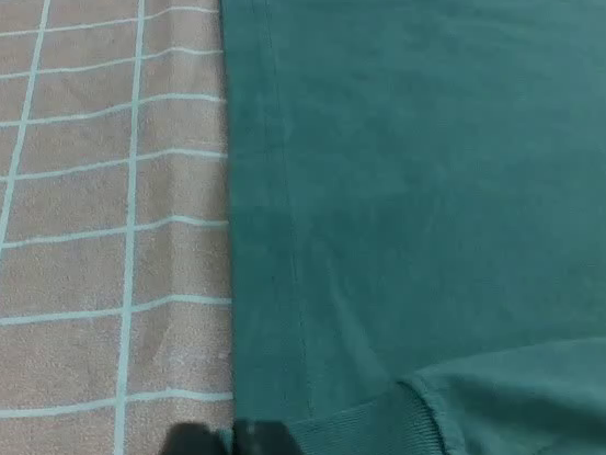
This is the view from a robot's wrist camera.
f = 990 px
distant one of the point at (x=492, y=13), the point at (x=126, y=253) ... point at (x=492, y=13)
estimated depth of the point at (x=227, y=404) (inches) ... 11
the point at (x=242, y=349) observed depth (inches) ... 12
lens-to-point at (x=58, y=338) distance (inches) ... 12
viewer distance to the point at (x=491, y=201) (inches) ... 14
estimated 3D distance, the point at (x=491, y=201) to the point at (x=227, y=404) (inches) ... 5
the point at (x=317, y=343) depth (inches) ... 12
